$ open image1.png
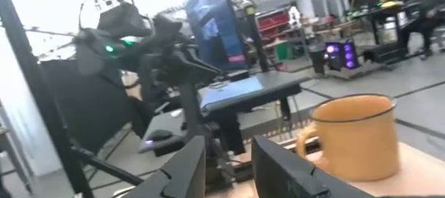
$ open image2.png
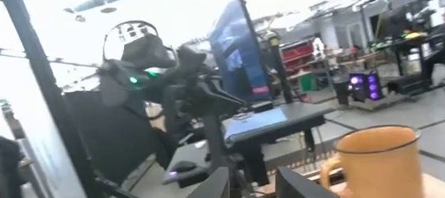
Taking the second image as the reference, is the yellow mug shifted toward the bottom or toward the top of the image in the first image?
Toward the top
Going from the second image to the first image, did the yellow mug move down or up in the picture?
Up
